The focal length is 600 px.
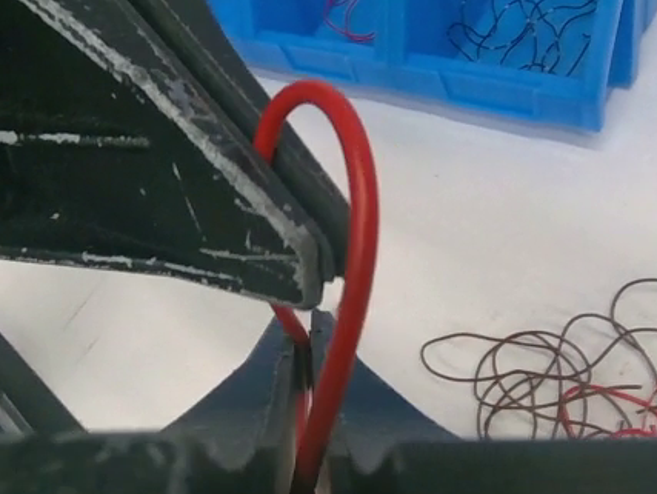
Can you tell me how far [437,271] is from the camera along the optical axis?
407 mm

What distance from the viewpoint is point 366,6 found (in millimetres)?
575

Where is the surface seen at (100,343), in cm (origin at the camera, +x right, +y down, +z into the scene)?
(-18.7, 8.0, 48.6)

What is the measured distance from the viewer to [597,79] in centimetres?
36.2

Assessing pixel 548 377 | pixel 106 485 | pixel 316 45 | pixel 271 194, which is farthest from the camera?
pixel 316 45

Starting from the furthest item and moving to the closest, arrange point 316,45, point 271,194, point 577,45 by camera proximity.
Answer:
point 316,45
point 577,45
point 271,194

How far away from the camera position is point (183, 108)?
0.281 ft

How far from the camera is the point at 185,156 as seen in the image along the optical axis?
90 millimetres

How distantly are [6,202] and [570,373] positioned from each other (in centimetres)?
31.5

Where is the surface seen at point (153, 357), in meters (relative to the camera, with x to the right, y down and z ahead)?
(-0.136, 0.085, 0.458)

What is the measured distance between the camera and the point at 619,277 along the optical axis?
1.185 ft

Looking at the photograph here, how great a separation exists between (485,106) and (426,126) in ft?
0.18

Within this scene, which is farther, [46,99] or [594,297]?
[594,297]

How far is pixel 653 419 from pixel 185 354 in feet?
1.01

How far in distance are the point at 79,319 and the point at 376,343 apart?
0.890 ft

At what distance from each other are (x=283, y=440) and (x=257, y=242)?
1.14 inches

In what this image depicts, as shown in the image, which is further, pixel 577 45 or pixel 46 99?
pixel 577 45

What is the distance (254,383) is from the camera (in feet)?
0.32

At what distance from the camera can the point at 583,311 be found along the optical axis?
35.9cm

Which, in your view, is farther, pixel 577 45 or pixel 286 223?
pixel 577 45

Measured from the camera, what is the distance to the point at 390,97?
504 mm

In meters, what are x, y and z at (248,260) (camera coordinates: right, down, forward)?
(-0.012, 0.002, 0.093)

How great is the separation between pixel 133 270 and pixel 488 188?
14.01 inches
